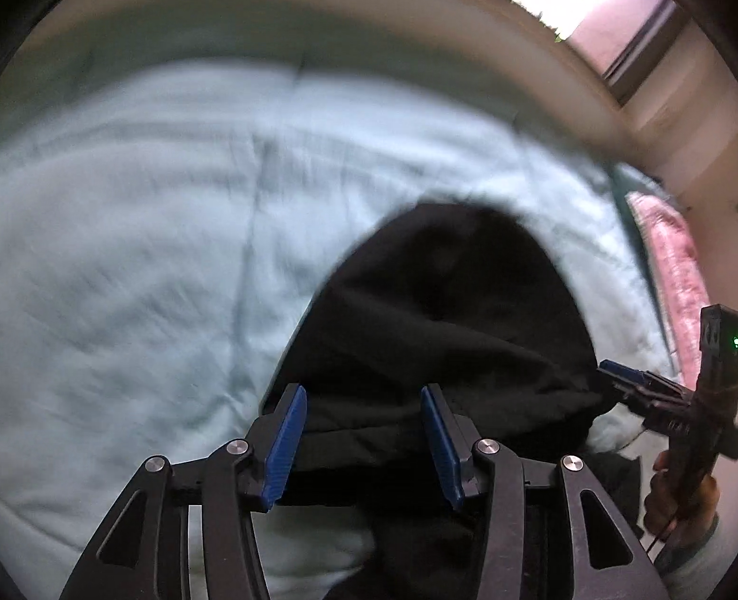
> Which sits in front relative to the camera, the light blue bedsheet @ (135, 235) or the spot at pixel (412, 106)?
the light blue bedsheet @ (135, 235)
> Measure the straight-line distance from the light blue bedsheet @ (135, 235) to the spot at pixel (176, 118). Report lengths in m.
approximately 0.14 m
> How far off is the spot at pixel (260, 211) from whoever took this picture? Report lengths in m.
approximately 0.19 m
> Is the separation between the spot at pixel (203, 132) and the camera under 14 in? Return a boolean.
true
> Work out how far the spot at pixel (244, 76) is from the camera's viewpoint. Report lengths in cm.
approximately 25 cm
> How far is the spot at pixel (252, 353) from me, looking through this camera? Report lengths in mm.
approximately 156 mm
